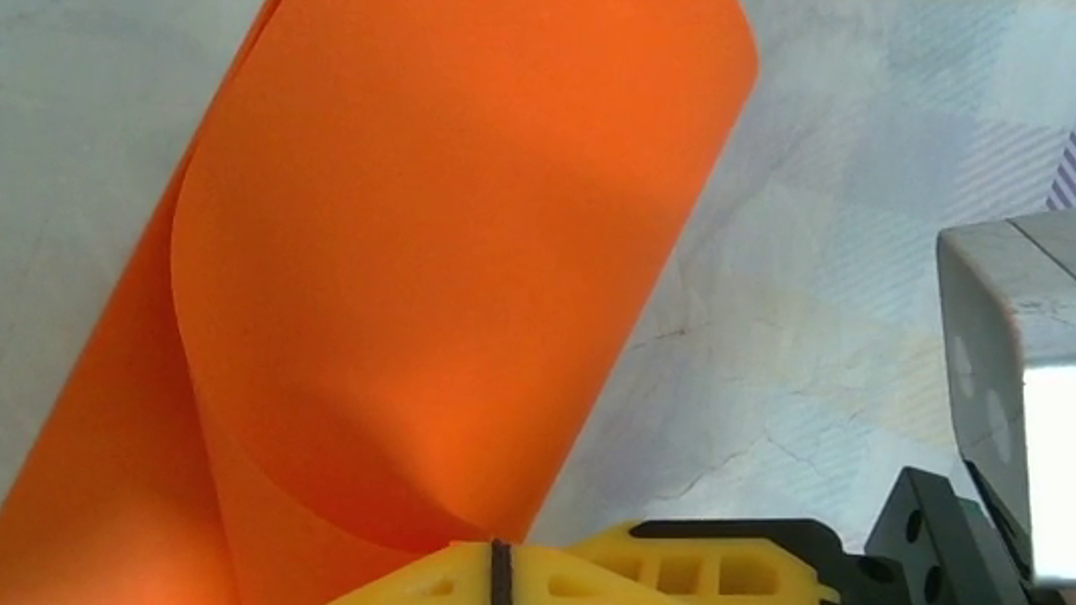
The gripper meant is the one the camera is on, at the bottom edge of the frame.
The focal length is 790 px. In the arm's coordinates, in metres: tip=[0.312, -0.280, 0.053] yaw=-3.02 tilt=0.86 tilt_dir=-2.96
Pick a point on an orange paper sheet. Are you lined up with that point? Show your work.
Orange paper sheet: pixel (339, 374)
Going straight down, the gripper lands at: (331, 483)
Gap right in the picture ≈ 0.003 m
Gap up in the picture ≈ 0.017 m
Picture right, in the arm's axes = (cos(yaw), sin(yaw)) = (cos(-3.02), sin(-3.02)) = (-0.993, -0.121)
Picture up, in the arm's axes = (-sin(yaw), cos(yaw)) = (0.121, -0.993)
Move = gap right · picture right + gap up · picture up = 0.003 · (-0.993, -0.121) + 0.017 · (0.121, -0.993) = (-0.001, -0.017) m
Goal = tip + move = (0.312, -0.280) + (-0.001, -0.017) = (0.311, -0.297) m
Distance to move = √((-0.001)² + (-0.017)²) = 0.017 m
Lined up (within 0.02 m)? 0.017 < 0.02, so yes
